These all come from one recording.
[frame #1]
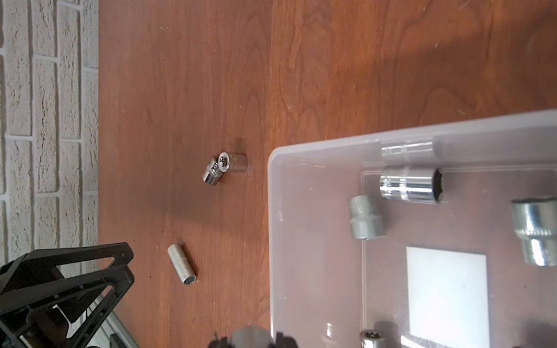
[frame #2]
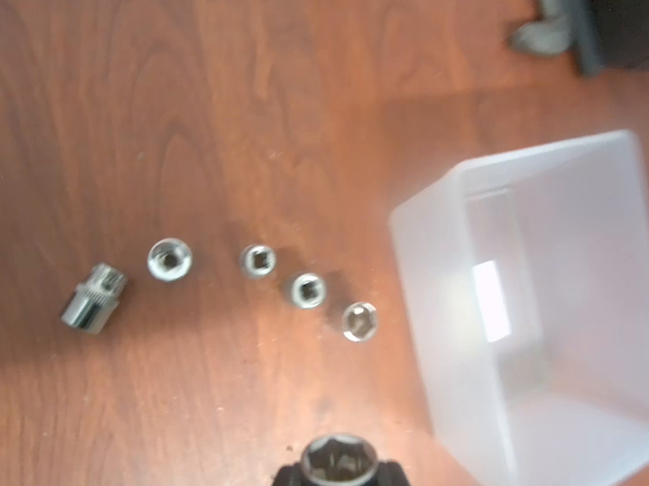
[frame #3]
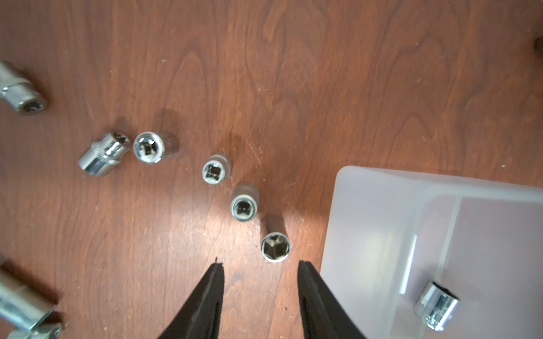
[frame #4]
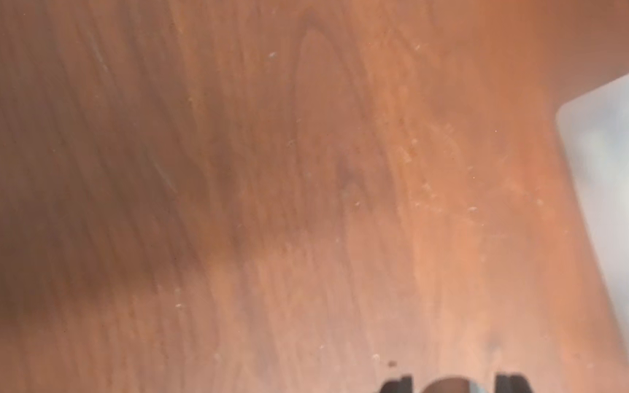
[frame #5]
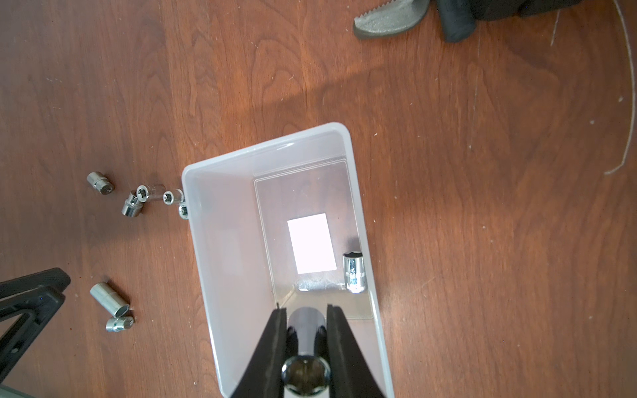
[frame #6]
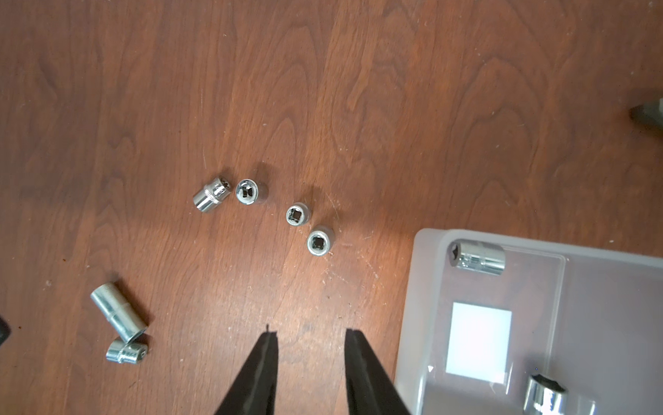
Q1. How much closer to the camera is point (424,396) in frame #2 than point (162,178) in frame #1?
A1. 17.1 centimetres

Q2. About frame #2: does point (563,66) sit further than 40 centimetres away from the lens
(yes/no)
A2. no

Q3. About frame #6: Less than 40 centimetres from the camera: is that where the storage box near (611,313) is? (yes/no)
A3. yes

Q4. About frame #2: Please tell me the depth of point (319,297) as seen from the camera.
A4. approximately 18.3 centimetres

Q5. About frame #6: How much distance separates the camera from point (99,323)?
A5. approximately 20.3 centimetres

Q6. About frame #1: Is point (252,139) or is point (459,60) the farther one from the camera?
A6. point (252,139)

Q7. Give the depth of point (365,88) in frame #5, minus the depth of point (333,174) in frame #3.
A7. 4.3 centimetres

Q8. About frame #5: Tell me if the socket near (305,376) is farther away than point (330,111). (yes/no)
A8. no

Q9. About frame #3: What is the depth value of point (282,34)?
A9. approximately 11.6 centimetres

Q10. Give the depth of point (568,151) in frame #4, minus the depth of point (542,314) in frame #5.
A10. 6.2 centimetres

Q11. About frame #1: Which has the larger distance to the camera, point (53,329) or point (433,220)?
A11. point (53,329)

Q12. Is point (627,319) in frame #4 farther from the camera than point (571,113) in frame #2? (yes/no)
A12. no

